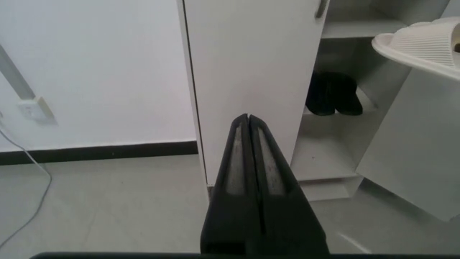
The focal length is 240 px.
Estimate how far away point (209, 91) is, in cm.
45.0
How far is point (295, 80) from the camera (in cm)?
45.7
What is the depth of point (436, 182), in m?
0.55
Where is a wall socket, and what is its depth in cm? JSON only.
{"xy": [34, 108], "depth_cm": 72.3}
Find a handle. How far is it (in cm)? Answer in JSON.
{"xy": [321, 11], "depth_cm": 37.2}
